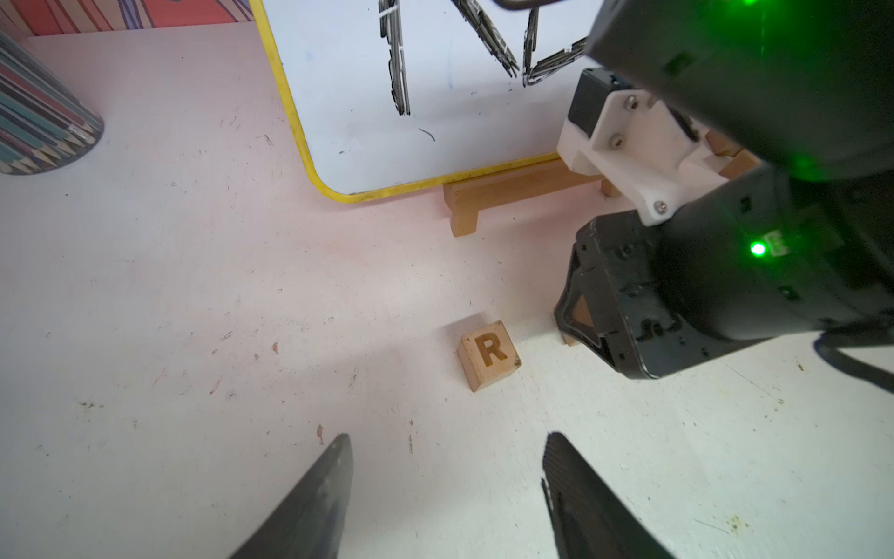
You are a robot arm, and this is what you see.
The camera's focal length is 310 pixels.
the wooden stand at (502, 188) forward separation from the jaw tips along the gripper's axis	158 millimeters
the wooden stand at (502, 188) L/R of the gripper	Right
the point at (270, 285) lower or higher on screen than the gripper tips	Higher
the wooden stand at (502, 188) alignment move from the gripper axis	Right 38 millimeters; up 40 millimeters
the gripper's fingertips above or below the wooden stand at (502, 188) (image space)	Below
